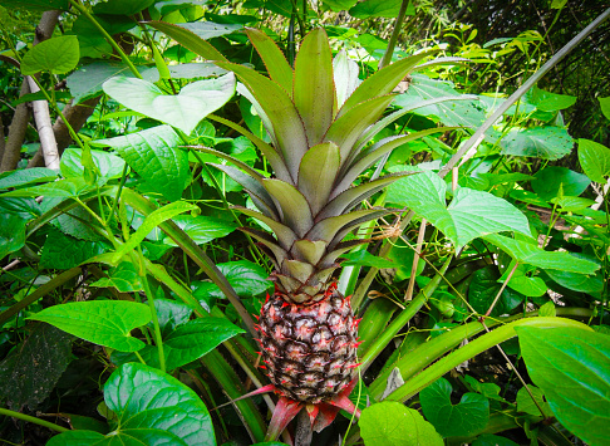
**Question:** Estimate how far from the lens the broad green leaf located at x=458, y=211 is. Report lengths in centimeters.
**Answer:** 33.6 cm, roughly.

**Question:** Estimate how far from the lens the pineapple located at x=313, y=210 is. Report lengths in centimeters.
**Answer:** Approximately 36.3 cm.

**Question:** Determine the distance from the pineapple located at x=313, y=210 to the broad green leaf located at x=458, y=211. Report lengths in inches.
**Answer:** Close to 5.1 in.

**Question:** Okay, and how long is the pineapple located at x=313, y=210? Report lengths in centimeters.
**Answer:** About 37.3 cm, I think.

